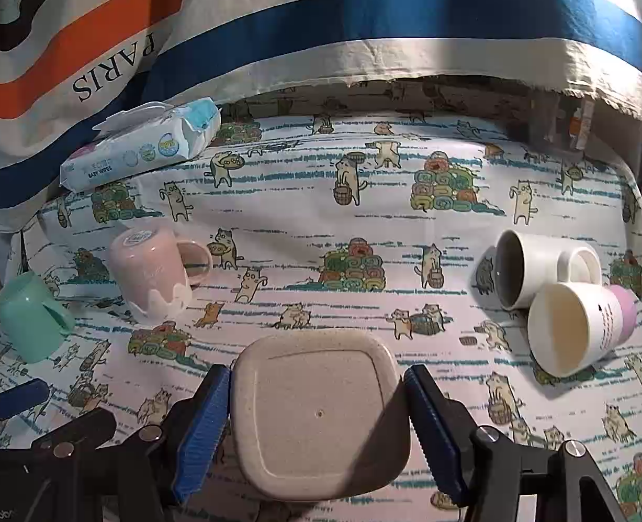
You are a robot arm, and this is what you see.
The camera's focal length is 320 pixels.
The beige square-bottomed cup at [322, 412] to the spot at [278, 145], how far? 0.298 meters
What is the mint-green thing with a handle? A mug
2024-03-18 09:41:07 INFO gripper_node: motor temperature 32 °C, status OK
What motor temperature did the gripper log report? 32 °C
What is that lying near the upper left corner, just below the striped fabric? A pack of wipes
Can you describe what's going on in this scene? A gripper with black arms and blue pads is holding a beige, rounded-square object above a cloth printed with cartoon cats. Several mugs lie around on the cloth, along with a soft white and blue packet. A striped fabric with orange and navy bands hangs across the top.
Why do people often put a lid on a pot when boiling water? The lid traps heat, so the water boils faster and uses less energy.
